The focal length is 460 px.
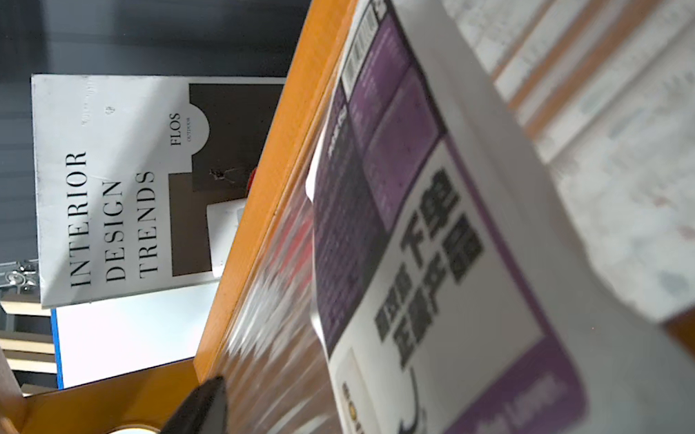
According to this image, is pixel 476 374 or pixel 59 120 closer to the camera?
pixel 476 374

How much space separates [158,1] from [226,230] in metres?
0.216

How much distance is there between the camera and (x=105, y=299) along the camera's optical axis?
390 millimetres

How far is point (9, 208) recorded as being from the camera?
23.73 inches

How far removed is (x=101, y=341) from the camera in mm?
518

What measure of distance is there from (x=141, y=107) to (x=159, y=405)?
0.749 feet

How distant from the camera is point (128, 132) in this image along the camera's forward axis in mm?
374

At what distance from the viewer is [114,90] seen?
364mm

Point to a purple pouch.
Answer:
(432, 283)

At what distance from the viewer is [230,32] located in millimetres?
469

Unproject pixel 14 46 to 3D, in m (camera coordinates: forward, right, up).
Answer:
(0.410, -0.306, 0.147)

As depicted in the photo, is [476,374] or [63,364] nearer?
[476,374]

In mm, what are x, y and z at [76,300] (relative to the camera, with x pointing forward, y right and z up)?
(382, -215, -59)

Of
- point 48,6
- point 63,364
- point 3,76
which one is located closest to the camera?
point 48,6

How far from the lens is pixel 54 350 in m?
0.517

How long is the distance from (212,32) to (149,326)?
0.302 metres

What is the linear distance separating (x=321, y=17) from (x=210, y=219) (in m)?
0.260

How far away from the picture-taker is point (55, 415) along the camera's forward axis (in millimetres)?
379
